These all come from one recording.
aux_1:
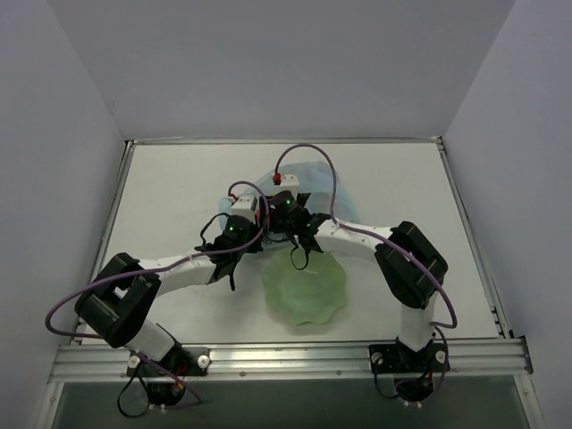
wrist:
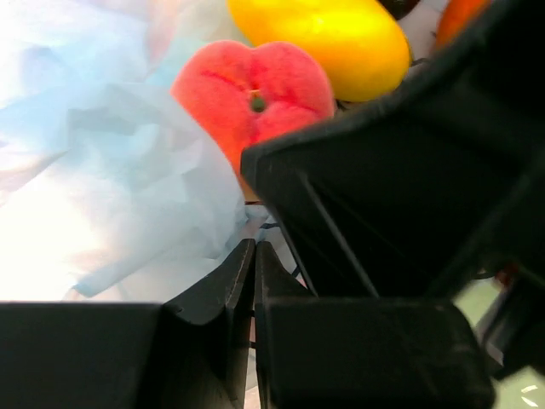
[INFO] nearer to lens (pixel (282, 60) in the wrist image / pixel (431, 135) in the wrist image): pixel (431, 135) in the wrist image
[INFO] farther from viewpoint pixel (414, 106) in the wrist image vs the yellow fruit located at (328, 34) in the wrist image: the yellow fruit located at (328, 34) in the wrist image
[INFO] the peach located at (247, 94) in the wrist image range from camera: 16.5 cm
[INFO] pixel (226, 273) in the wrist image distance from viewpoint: 10.4 cm
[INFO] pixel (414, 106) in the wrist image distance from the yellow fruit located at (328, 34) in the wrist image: 15.2 cm
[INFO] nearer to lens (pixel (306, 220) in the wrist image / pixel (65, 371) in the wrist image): pixel (65, 371) in the wrist image
